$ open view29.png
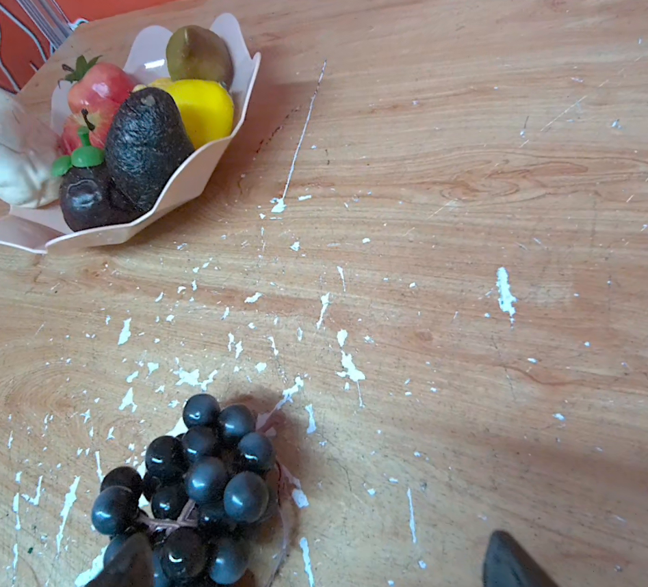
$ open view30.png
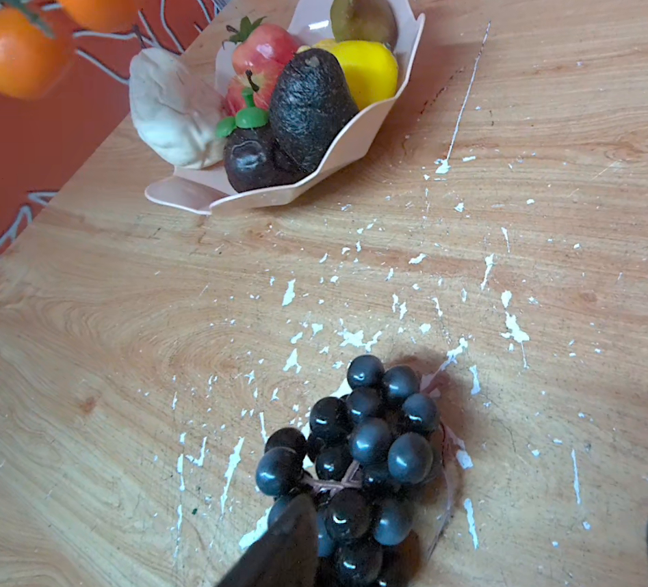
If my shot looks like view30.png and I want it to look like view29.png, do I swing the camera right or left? right
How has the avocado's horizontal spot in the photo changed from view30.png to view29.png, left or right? left
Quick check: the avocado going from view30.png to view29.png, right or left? left
